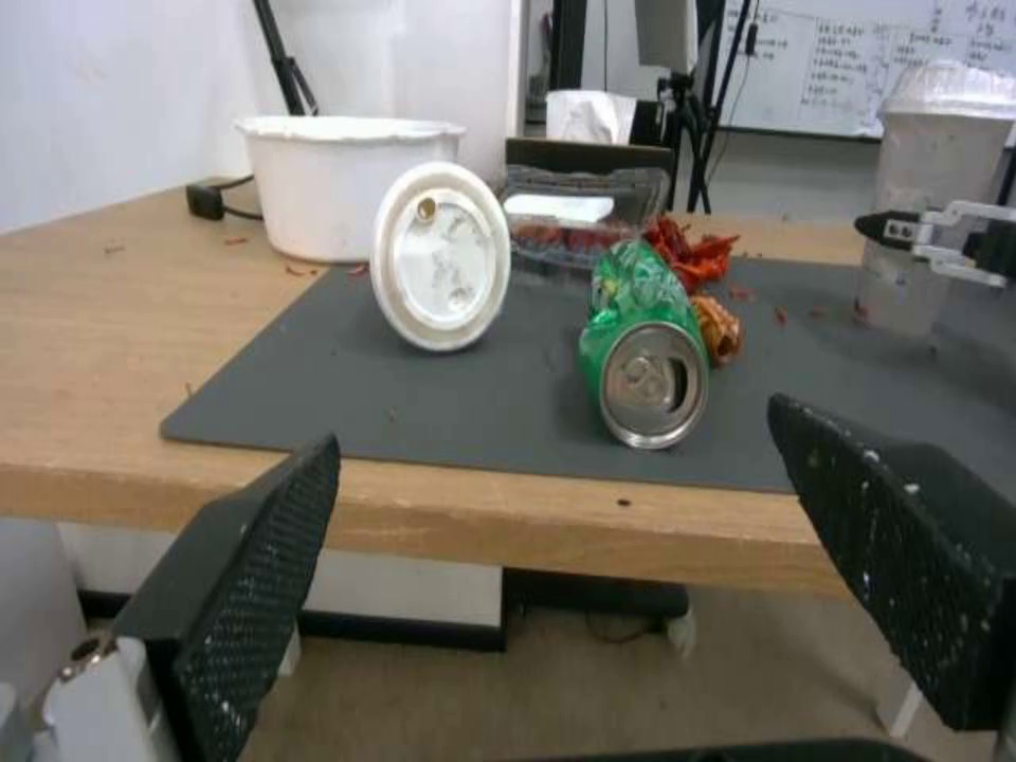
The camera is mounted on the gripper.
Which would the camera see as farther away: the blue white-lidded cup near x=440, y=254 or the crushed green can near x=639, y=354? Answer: the blue white-lidded cup
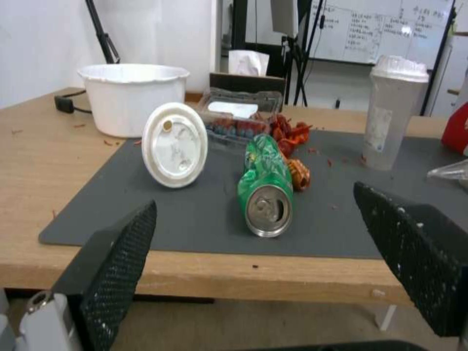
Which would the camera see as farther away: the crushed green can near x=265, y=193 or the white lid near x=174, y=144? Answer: the white lid
